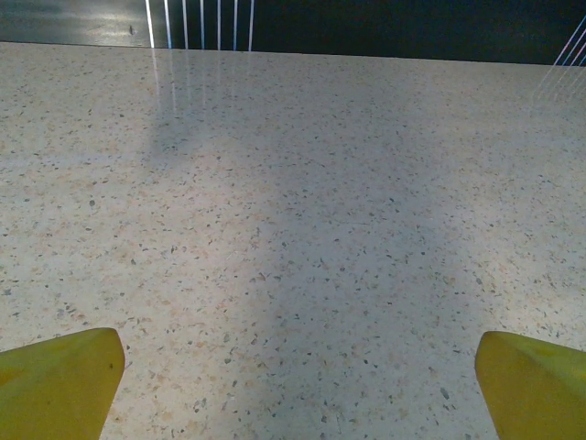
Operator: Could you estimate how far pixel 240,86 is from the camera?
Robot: Estimated at 365 mm.
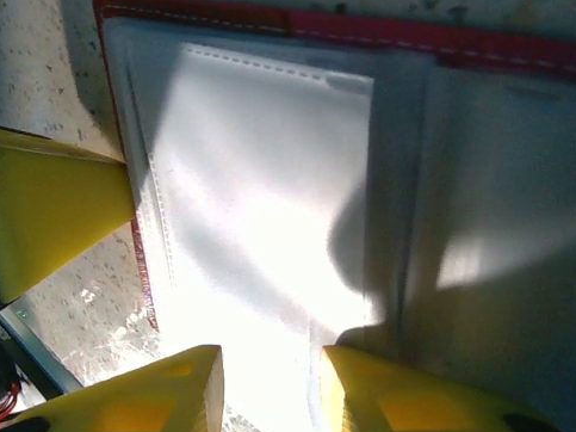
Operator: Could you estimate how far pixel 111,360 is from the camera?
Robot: Estimated at 223 mm.
